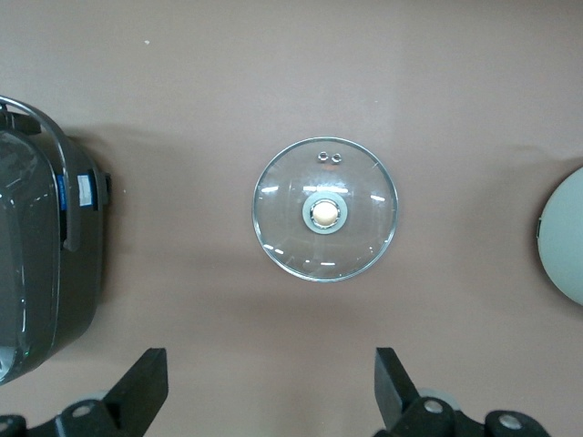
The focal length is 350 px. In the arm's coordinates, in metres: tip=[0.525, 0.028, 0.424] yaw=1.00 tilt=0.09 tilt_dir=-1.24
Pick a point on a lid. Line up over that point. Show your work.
Lid: pixel (324, 200)
Spot straight below the gripper: (302, 219)
Offset right in the image ≈ 0.036 m
Offset up in the image ≈ 0.035 m
Image right, in the arm's axes = (cos(yaw), sin(yaw)) = (cos(1.00), sin(1.00)) = (0.540, 0.841)
Image up, in the arm's axes = (-sin(yaw), cos(yaw)) = (-0.841, 0.540)
Move = offset right × image right + offset up × image up = 0.036 × (0.540, 0.841) + 0.035 × (-0.841, 0.540) = (-0.010, 0.049) m
Target = tip + move = (0.525, 0.028) + (-0.010, 0.049) = (0.515, 0.077) m
Length of the move = √((-0.010)² + 0.049²) = 0.050 m
Lined up already (within 0.02 m)? 0.050 ≥ 0.02, so no
